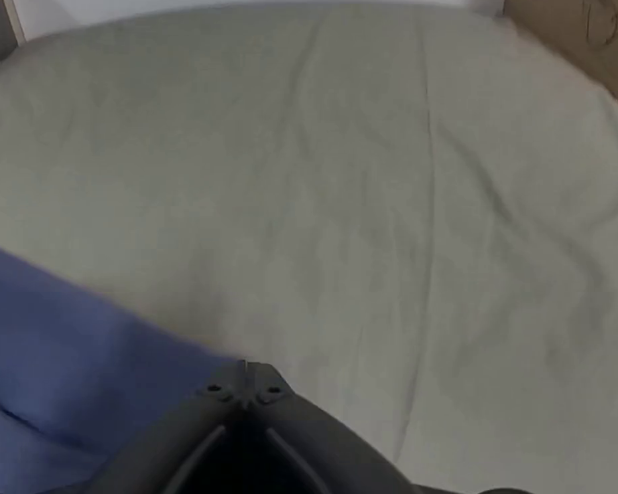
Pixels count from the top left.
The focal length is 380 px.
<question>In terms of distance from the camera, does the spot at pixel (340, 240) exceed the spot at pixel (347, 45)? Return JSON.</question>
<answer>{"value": false}</answer>
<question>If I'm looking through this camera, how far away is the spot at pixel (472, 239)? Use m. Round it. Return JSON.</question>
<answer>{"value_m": 0.27}</answer>
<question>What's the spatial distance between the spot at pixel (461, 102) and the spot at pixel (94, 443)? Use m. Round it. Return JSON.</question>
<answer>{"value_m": 0.48}</answer>
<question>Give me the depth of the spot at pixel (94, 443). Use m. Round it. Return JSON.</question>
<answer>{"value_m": 0.15}</answer>
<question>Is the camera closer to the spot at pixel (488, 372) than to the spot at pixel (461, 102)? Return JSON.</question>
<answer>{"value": true}</answer>
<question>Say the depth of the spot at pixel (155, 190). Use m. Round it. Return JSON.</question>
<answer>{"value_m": 0.30}</answer>
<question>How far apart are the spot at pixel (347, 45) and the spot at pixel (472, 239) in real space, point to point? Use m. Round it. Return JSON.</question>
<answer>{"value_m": 0.44}</answer>
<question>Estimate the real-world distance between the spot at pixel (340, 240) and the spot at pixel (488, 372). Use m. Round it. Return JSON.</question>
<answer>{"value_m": 0.13}</answer>
